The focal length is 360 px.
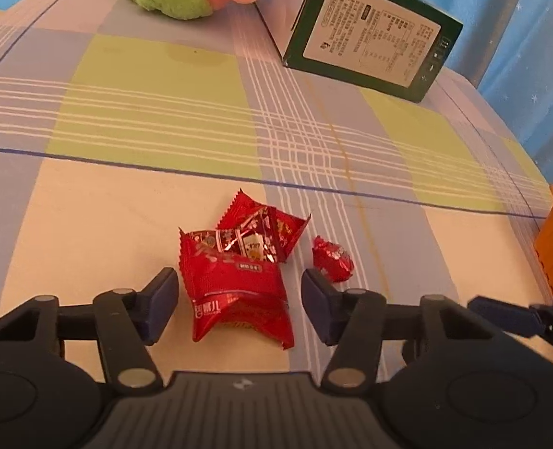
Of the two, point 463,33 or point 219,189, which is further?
point 463,33

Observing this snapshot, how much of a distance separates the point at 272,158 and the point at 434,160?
0.656 ft

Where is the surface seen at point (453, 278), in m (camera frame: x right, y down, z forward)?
(0.142, 0.046, 0.261)

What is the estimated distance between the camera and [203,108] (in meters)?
0.271

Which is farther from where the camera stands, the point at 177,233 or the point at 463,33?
the point at 463,33

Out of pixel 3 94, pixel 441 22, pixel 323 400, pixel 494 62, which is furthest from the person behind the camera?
pixel 494 62

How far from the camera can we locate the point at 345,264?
0.202 m

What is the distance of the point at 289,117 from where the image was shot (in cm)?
30.4

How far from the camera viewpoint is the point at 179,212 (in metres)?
0.208

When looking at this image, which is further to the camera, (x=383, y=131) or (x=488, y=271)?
(x=383, y=131)

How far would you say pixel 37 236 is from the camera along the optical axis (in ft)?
0.532

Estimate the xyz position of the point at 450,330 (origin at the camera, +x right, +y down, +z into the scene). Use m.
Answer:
(0.047, 0.029, 0.086)

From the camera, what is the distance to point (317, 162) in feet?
0.922

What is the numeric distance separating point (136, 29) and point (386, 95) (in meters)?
0.306

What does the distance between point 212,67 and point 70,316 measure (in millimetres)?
288

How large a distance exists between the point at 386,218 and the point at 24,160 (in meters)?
0.262

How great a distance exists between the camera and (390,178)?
1.007 feet

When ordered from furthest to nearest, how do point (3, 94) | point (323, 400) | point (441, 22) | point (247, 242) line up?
1. point (441, 22)
2. point (3, 94)
3. point (247, 242)
4. point (323, 400)

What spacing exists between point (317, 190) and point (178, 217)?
0.107 m

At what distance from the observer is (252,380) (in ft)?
0.206

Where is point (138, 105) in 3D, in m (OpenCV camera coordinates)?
(-0.104, -0.089, 0.247)

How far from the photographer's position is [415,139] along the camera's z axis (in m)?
0.370

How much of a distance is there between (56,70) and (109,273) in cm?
19.4
